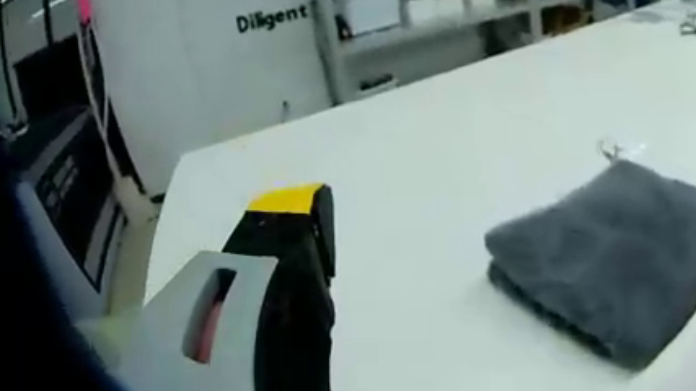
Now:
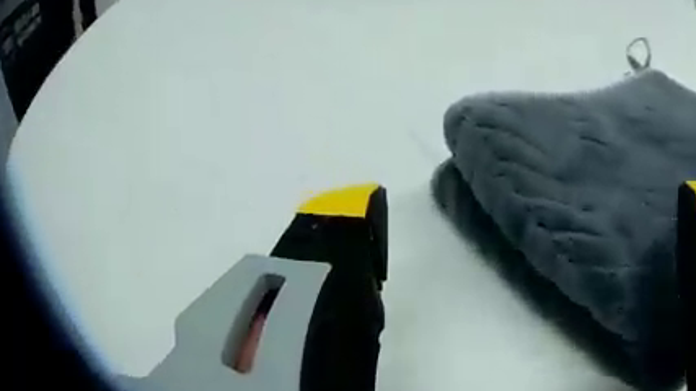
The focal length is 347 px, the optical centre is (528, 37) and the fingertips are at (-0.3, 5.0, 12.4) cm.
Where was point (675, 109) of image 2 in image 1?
[630, 191]
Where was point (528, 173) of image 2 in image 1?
[535, 263]
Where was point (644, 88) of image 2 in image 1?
[611, 178]
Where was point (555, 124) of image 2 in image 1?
[547, 228]
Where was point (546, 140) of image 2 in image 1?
[543, 240]
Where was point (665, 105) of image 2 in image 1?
[624, 188]
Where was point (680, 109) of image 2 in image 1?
[633, 190]
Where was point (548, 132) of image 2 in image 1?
[543, 235]
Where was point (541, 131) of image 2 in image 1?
[539, 235]
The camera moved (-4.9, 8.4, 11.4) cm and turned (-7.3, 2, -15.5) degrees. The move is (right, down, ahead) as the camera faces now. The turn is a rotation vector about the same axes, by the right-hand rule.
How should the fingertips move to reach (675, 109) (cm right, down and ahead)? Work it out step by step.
In image 1: (630, 191)
Lens distortion: noticeable, but triangulation still works here
Corrected for the turn = (630, 191) rotated by (7.3, -2, 15.5) degrees = (576, 159)
Shift in x = 576 - 675 = -99 px
Pixels from centre = 576 - 528 = 48 px
Depth = (focal length × move right - pixels from centre × move ahead) / shift = (347 × (-4.9) - 48 × 11.4) / (-99) = (-1700.3 - 547.2) / (-99) = -2247.5 / (-99) = 22.7 cm
Right of the camera ≈ 10.5 cm
Down from the camera ≈ 5.2 cm
From the fingertips = (right, down, depth) - fingertips = (10.5, 5.2, 22.7) - (-0.3, 5.0, 12.4) = (10.8, 0.2, 10.3) cm
Is that point where the fingertips would close? no
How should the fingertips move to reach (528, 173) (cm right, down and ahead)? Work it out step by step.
In image 1: (535, 263)
Lens distortion: too large to triangulate
Depth by eye ≈ 14.7 cm
Right of the camera ≈ 0.0 cm
Down from the camera ≈ 6.1 cm
From the fingertips = (right, down, depth) - fingertips = (0.0, 6.1, 14.7) - (-0.3, 5.0, 12.4) = (0.3, 1.1, 2.3) cm
Is that point where the fingertips would close? no
